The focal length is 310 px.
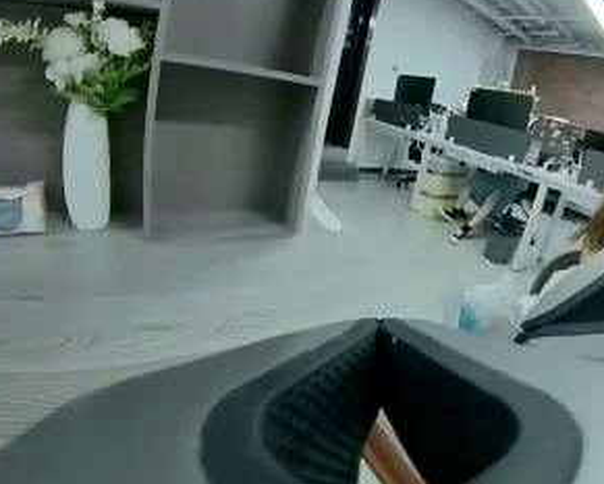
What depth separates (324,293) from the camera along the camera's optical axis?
434 mm

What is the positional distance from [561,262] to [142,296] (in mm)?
1269

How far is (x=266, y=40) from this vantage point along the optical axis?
49.6 centimetres

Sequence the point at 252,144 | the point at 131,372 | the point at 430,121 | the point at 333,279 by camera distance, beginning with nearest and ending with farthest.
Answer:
the point at 131,372 → the point at 333,279 → the point at 252,144 → the point at 430,121

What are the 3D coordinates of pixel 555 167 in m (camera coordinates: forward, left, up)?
(1.713, -1.777, 0.465)

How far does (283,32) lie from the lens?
497 millimetres

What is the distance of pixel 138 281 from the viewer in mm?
399

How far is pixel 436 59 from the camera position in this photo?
3.43 metres

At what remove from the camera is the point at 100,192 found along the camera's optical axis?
1.529 feet

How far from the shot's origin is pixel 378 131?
11.689 ft

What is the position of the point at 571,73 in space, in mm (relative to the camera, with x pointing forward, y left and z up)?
(3278, -4204, 2528)

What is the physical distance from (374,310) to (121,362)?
291mm

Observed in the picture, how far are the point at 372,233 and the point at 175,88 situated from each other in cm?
207.8

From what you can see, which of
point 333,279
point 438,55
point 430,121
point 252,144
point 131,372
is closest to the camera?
point 131,372

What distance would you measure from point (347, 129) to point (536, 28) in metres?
3.63

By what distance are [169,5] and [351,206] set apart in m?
2.60

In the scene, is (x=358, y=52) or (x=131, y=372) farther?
(x=358, y=52)

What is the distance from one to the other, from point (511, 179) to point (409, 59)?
215.2 cm

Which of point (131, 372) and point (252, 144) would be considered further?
point (252, 144)

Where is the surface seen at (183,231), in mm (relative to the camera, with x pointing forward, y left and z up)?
(527, 195, 13)

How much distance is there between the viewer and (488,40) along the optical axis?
3535 millimetres

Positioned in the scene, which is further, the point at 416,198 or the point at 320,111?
the point at 416,198

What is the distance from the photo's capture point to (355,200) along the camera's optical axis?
9.903ft
